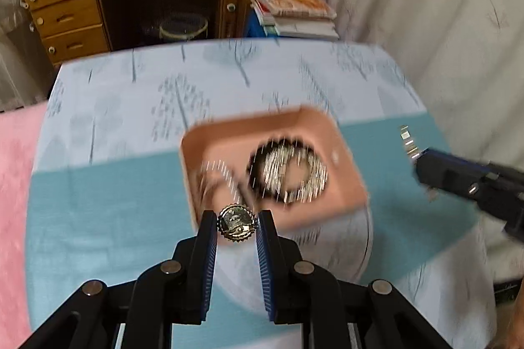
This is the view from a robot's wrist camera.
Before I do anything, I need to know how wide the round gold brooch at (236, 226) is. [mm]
20 millimetres
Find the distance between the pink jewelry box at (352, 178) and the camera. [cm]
26.1 centimetres
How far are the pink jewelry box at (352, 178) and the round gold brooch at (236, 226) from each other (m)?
0.185 metres
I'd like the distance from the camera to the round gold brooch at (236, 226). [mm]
130 millimetres
